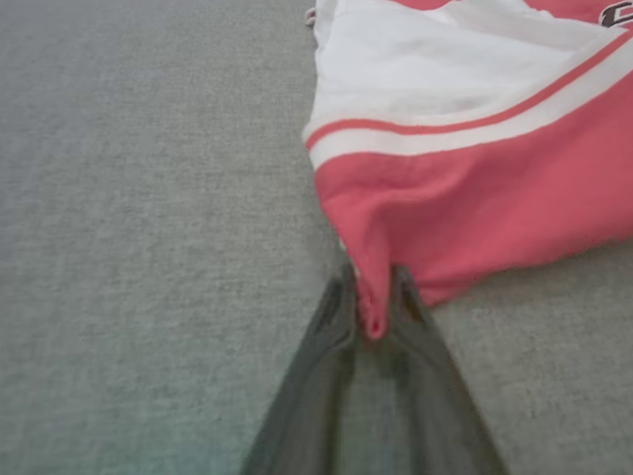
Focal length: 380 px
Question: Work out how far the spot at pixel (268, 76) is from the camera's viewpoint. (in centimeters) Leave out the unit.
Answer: 15.9

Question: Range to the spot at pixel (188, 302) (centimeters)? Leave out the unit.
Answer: 10.0

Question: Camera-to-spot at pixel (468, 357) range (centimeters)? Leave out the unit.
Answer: 8.9

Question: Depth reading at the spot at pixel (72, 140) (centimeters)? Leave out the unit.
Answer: 13.7

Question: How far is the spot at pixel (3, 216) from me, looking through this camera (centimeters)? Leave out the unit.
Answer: 11.8

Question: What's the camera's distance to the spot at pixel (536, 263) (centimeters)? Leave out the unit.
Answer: 9.7

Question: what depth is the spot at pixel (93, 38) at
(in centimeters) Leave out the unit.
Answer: 18.3

